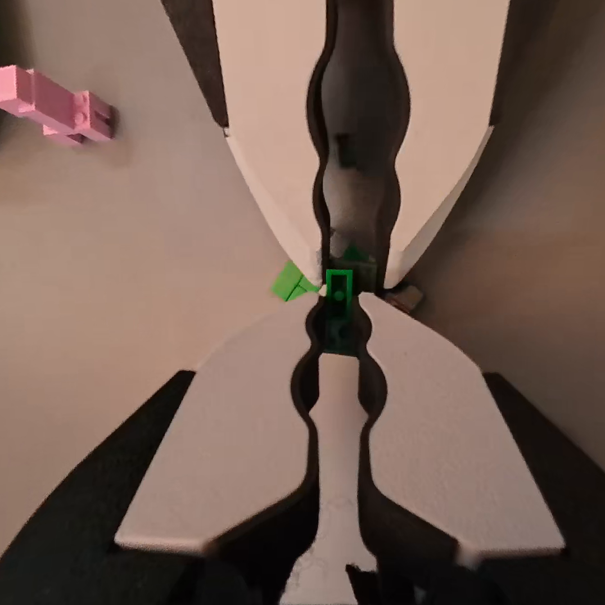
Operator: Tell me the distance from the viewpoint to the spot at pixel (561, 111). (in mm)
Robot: 160
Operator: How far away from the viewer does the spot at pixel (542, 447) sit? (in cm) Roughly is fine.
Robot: 7
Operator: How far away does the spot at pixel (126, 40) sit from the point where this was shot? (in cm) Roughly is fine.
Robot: 22
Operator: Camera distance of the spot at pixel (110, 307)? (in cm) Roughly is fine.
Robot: 21
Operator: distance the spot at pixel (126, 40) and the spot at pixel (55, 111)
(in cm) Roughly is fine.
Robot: 5
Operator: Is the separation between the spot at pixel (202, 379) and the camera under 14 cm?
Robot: Yes.
